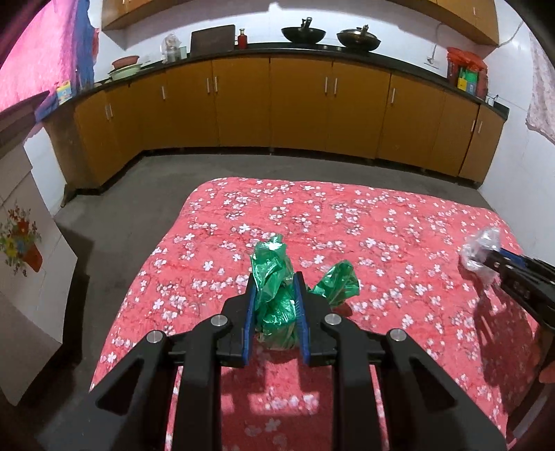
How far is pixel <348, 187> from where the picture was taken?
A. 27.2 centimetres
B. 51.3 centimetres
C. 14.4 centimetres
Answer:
A
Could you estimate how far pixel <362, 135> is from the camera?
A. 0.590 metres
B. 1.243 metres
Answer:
B
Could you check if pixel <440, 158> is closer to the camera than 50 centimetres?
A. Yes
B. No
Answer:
B
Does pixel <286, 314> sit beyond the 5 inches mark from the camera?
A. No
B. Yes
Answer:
A
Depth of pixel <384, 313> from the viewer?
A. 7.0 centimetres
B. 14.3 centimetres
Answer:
B
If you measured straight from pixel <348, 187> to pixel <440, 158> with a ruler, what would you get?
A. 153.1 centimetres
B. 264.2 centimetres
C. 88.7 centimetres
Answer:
A
